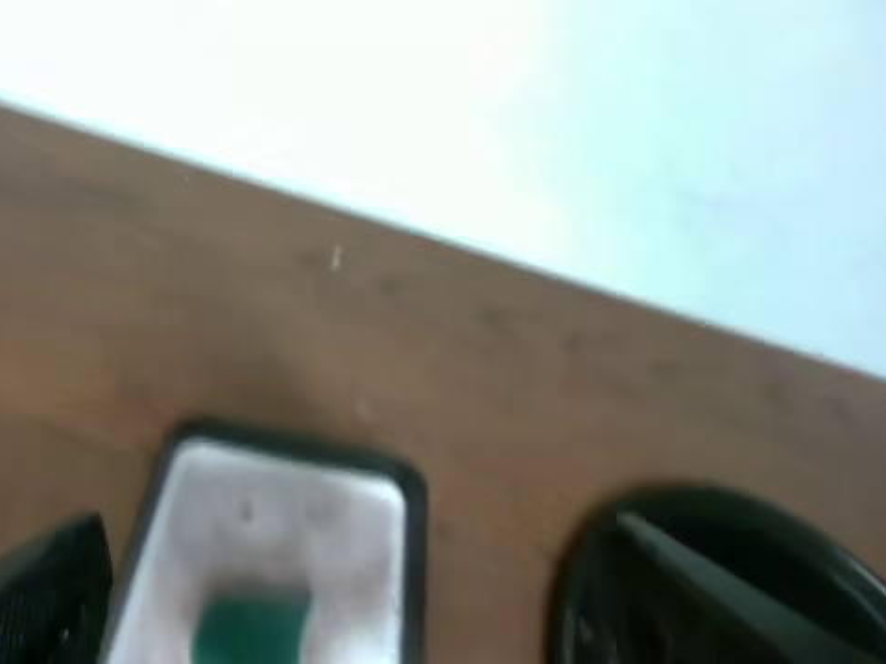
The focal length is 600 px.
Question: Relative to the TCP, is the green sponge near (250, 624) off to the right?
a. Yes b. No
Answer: b. No

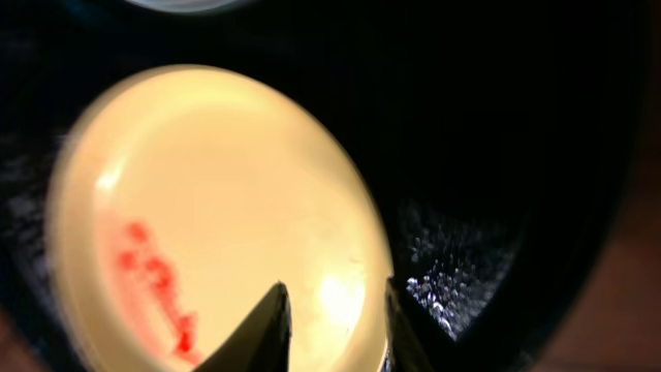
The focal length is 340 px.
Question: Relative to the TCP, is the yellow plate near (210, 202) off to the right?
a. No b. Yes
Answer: a. No

